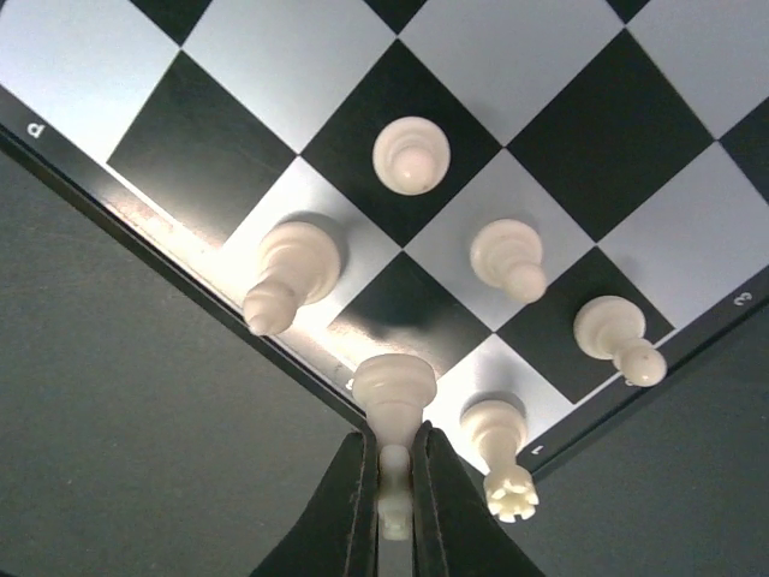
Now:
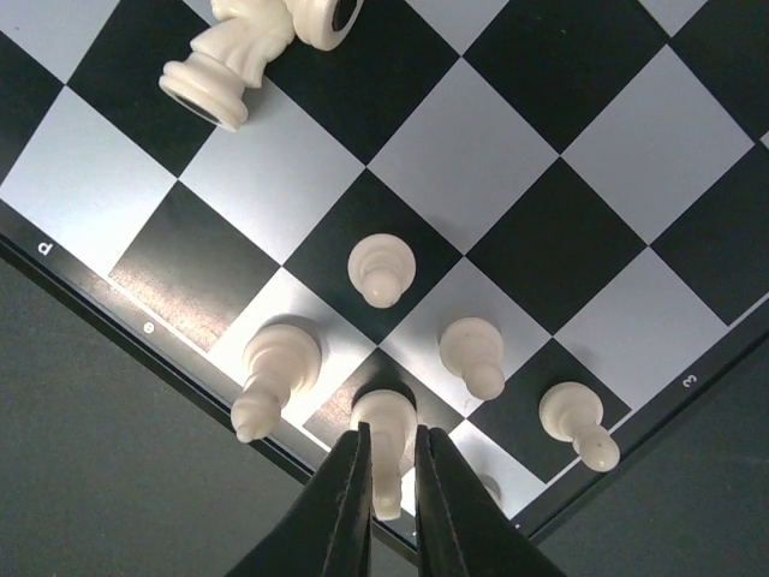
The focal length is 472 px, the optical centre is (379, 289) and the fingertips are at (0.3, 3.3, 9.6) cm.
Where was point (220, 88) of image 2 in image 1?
out of view
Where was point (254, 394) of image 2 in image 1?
[268, 287]
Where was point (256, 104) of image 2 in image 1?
out of view
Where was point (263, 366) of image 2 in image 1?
[279, 260]
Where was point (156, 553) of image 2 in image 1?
[169, 464]
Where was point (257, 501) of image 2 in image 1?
[270, 415]
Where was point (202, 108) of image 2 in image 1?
out of view
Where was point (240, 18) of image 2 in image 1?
out of view
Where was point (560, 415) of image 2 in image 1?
[598, 330]
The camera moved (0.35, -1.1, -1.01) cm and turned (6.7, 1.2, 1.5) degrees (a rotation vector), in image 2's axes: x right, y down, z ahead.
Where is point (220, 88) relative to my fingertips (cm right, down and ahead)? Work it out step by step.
Match in image 1: out of view, so can't triangulate
Depth by eye: about 9.2 cm
Right of the camera = (x - centre x) * depth / focal length = (220 - 379) * 9.2 / 472 = -3.1 cm
Down from the camera = (y - centre y) * depth / focal length = (88 - 289) * 9.2 / 472 = -3.9 cm
Offset = (right, down, depth) - fingertips = (-3.1, -3.9, 9.2) - (0.3, 3.3, 9.6) = (-3.4, -7.2, -0.4) cm
Between the fingers? no
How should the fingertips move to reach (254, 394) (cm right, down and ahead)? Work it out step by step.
Match in image 1: (268, 287)
Lens distortion: small
Without the rotation = (268, 287) rotated by (-6.7, -1.2, -1.5) degrees = (257, 346)
Disparity in y = 346 - 394 = -48 px
Pixels from centre = 346 - 289 = 57 px
Depth = (focal length * move down - pixels from centre * move ahead) / disparity = (472 * (-1.1) - 57 * (-1.01)) / (-48) = (-519.2 - (-57.57)) / (-48) = -461.63 / (-48) = 9.6 cm
Right of the camera = (x - centre x) * depth / focal length = (254 - 379) * 9.6 / 472 = -2.5 cm
Down from the camera = (y - centre y) * depth / focal length = (394 - 289) * 9.6 / 472 = 2.1 cm
Offset = (right, down, depth) - fingertips = (-2.5, 2.1, 9.6) - (0.3, 3.3, 9.6) = (-2.8, -1.2, 0.0) cm
Between the fingers? maybe
